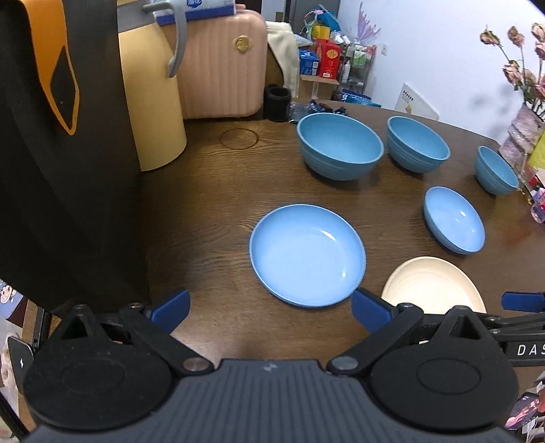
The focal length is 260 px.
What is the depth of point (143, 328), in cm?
7.4
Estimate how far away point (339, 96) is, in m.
1.882
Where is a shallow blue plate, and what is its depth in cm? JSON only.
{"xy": [307, 256], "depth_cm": 33.9}
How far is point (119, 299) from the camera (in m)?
0.243
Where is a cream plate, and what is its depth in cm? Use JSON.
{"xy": [430, 283], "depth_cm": 31.9}
